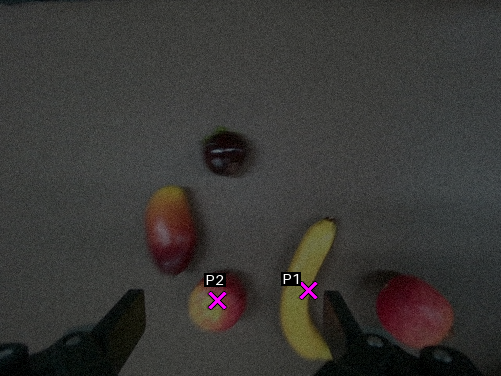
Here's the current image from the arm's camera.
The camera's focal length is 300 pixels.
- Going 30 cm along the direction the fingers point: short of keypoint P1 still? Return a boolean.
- False
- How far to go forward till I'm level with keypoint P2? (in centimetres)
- Approx. 20.0 cm
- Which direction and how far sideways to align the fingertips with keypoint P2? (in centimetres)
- 3.4 cm to the left
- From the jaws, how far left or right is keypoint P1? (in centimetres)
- 7.9 cm to the right
